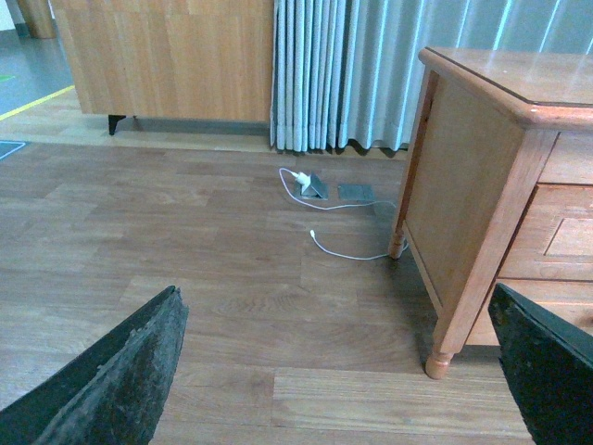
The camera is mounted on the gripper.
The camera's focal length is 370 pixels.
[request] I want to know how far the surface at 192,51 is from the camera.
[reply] The surface at 192,51 sits about 57.9in away.
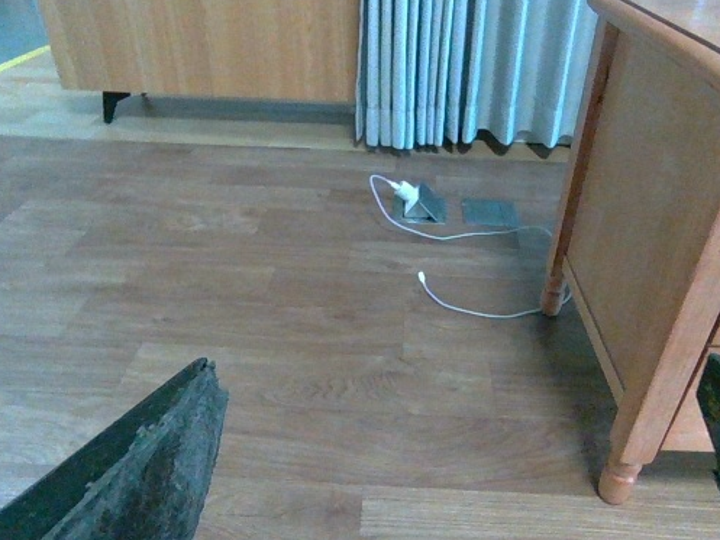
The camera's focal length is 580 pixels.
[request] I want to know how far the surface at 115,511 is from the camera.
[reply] The surface at 115,511 sits about 2.8in away.
